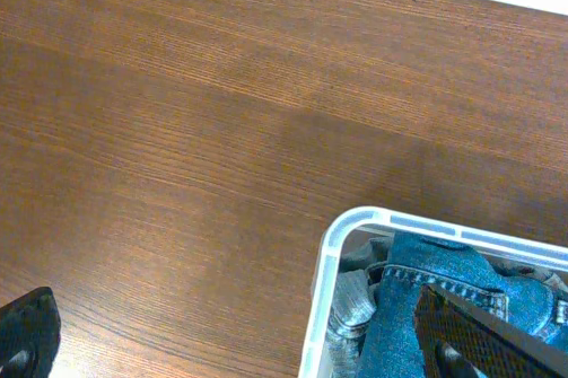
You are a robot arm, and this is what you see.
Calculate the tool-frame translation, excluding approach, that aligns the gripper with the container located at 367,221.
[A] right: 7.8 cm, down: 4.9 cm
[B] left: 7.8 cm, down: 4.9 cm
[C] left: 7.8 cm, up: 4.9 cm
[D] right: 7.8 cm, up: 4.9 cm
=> A
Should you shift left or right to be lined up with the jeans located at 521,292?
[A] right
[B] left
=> A
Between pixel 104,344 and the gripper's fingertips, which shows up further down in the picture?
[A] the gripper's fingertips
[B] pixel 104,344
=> B
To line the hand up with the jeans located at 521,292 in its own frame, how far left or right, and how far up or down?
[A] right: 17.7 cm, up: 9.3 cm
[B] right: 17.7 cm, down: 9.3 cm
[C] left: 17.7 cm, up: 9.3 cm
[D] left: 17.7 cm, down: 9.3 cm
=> B
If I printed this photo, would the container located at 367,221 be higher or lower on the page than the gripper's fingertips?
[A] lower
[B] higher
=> B
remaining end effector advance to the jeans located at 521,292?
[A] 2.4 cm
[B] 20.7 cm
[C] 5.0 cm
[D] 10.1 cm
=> D
